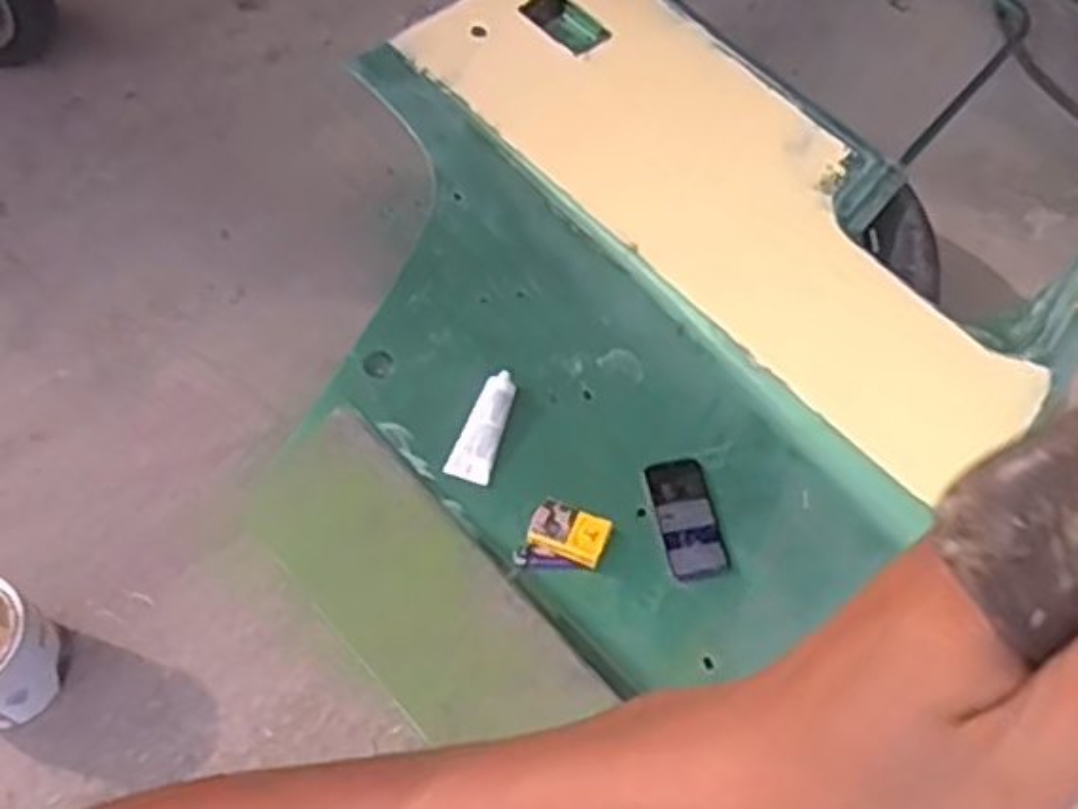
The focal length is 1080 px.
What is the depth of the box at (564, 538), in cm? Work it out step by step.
Edge pixels: (530, 520), (607, 546)
True span ≈ 9.5 cm
Apparent span = √((607 - 530)² + (546 - 520)²) = 81 px
Distance = focal length · true span / apparent span = 1080 · 9.5 / 81 = 126.7 cm
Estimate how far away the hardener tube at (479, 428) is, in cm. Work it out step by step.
Edge pixels: (503, 369), (465, 481)
True span ≈ 14.3 cm
Apparent span = √((503 - 465)² + (481 - 369)²) = 118 px
Distance = focal length · true span / apparent span = 1080 · 14.3 / 118 = 130.9 cm
